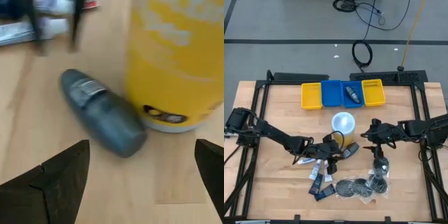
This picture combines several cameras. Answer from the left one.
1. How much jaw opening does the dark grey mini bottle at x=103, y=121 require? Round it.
About 4 centimetres.
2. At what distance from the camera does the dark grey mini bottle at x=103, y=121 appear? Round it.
About 17 centimetres.
